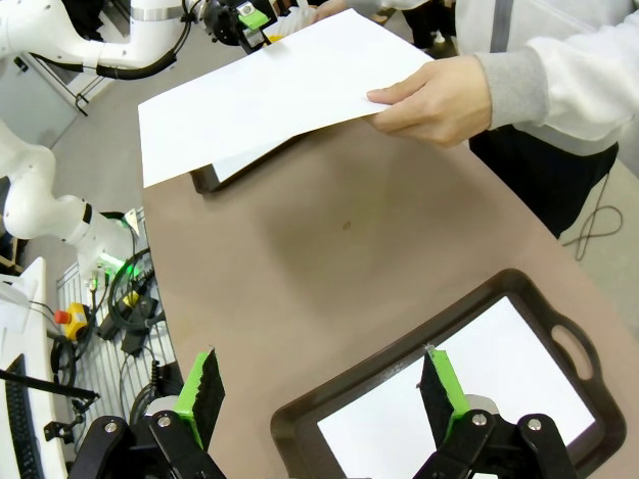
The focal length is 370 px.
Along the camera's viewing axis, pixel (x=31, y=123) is 3.06 metres out.
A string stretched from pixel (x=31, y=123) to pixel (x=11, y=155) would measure 3.79 metres.
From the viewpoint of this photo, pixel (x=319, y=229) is 0.59 metres away.
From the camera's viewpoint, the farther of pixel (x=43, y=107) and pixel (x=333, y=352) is pixel (x=43, y=107).
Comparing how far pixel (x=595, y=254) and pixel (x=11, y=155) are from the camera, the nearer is pixel (x=11, y=155).
